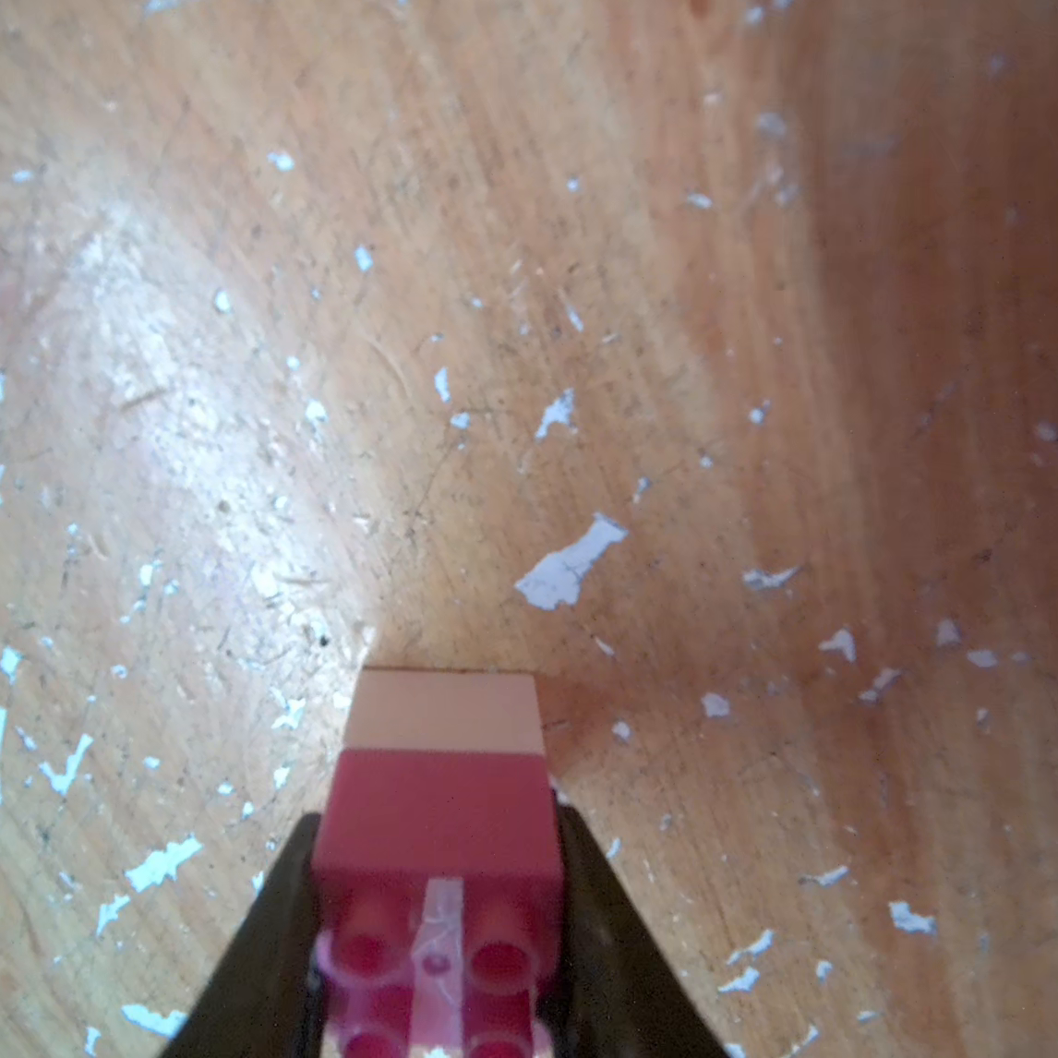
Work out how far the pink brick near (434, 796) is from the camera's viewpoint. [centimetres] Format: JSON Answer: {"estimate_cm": 8.4}
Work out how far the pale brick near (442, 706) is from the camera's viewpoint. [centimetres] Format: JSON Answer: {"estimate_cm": 9.7}
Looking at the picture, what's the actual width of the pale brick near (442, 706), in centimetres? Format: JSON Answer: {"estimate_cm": 1.2}
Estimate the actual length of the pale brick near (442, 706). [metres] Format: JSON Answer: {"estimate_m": 0.029}
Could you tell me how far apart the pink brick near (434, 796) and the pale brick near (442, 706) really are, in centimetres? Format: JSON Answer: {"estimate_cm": 1.5}
